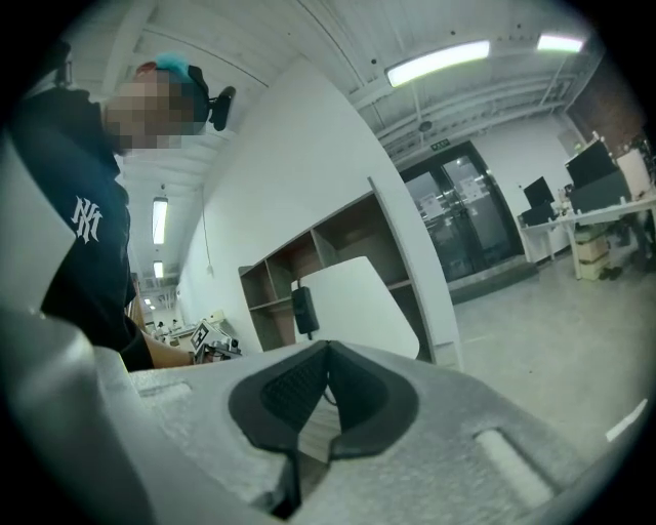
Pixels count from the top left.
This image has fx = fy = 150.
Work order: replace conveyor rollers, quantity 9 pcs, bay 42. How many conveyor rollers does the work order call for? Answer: 9 pcs
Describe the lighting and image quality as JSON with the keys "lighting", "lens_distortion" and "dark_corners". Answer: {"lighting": "indoor, from bright ceiling lights", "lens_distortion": "strong fisheye", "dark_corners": true}
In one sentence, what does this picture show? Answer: It is a fisheye view over a dark gripper in an indoor workspace, with a person in a dark top on the left and shelves and desks behind.
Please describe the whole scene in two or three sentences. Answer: A gripper with black jaws and a grey body fills the bottom of the view. On the left stands a person in a dark top and a cap, with their face pixelated, beside a white wall and an open shelf unit. On the right are a dark-framed glass door, a pale floor and desks with monitors.
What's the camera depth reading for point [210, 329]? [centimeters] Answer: 28.3
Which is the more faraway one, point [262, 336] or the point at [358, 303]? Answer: point [262, 336]
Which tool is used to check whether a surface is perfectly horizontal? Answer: A spirit level
